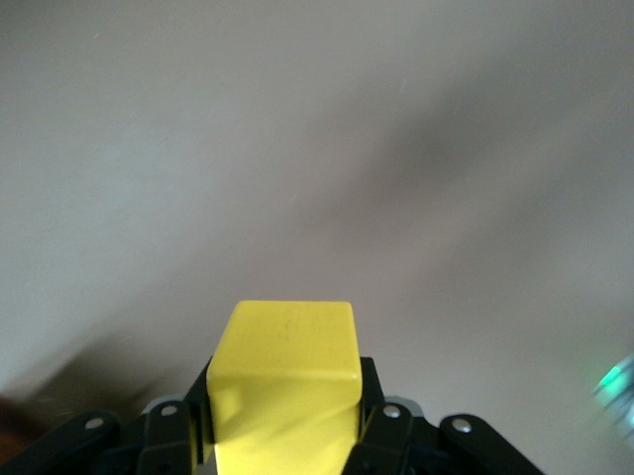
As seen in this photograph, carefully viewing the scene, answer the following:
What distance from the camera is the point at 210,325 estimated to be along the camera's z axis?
1.589 ft

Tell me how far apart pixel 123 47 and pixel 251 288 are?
294 millimetres

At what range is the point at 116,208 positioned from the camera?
1.411 ft

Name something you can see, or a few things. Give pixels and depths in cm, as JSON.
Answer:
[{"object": "block", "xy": [287, 381], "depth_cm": 12.1}]

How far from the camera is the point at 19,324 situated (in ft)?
1.507

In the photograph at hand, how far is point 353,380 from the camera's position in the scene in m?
0.121

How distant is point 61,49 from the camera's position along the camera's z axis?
37.9 centimetres

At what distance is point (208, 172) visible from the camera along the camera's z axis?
1.405ft

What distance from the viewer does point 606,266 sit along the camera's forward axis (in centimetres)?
51.3

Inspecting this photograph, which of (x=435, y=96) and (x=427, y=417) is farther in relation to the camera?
(x=427, y=417)

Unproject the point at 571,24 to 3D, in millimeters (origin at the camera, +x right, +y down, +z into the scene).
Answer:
(276, -236, 417)

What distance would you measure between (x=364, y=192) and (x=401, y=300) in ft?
0.502

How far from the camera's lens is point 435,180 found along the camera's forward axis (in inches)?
17.92

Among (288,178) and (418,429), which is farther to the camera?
(288,178)

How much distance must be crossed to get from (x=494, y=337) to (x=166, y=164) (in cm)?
48.0

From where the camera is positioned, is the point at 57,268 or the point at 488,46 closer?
the point at 488,46

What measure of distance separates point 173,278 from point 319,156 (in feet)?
0.744

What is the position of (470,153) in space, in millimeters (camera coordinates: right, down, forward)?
(177, -100, 449)
